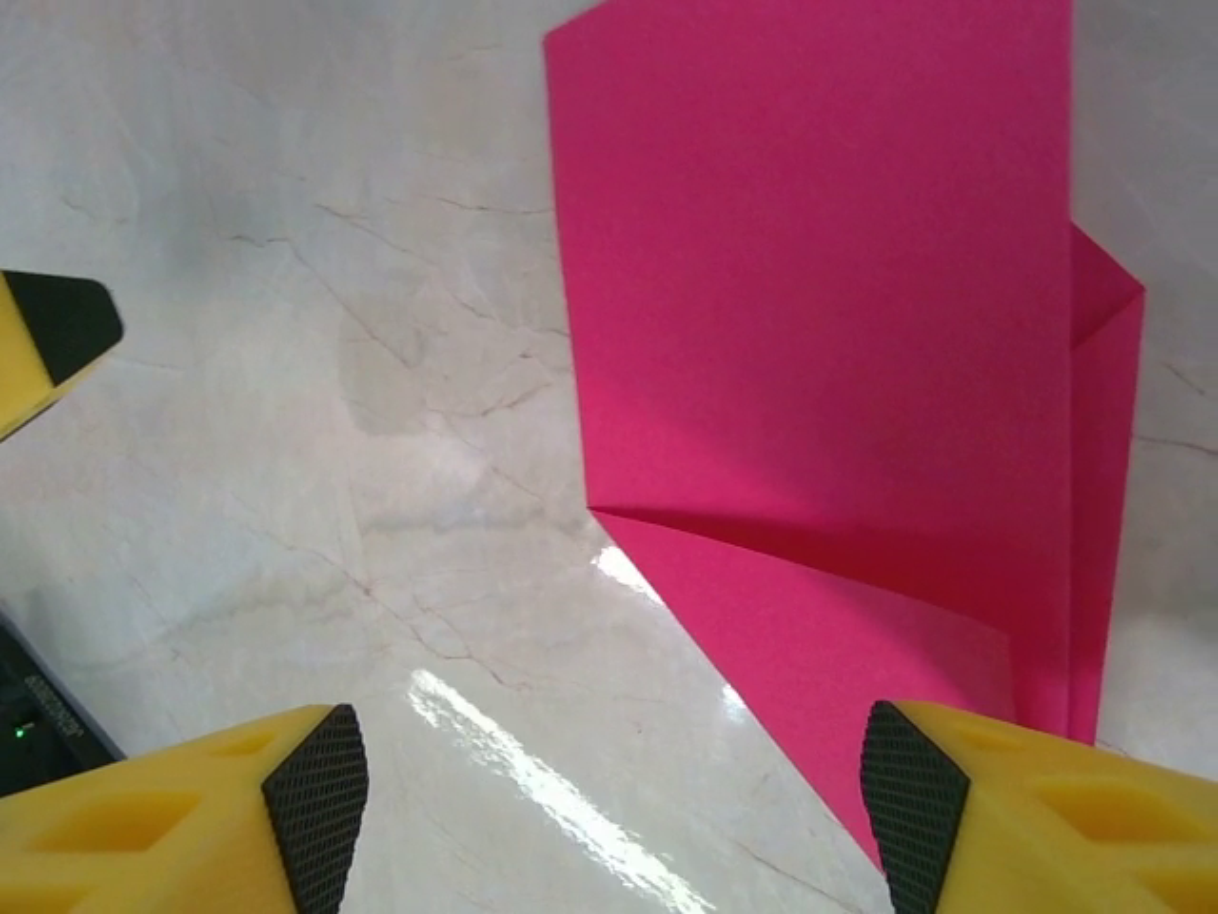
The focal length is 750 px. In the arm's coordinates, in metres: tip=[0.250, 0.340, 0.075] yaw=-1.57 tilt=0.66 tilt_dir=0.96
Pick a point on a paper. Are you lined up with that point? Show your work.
Paper: pixel (857, 341)
Where the gripper would land, going straight down: (769, 621)
Gap right in the picture: about 0.016 m
Gap up in the picture: about 0.050 m
Picture right, in the arm's axes = (cos(yaw), sin(yaw)) = (cos(-1.57), sin(-1.57)) = (0.001, -1.000)
Picture up, in the arm's axes = (-sin(yaw), cos(yaw)) = (1.000, 0.001)
Move = gap right * picture right + gap up * picture up = 0.016 * (0.001, -1.000) + 0.050 * (1.000, 0.001) = (0.050, -0.016) m
Goal = tip + move = (0.250, 0.340) + (0.050, -0.016) = (0.300, 0.324) m
Length of the move = sqrt(0.050^2 + (-0.016)^2) = 0.052 m
Lined up (within 0.02 m)? 0.052 >= 0.02, so no
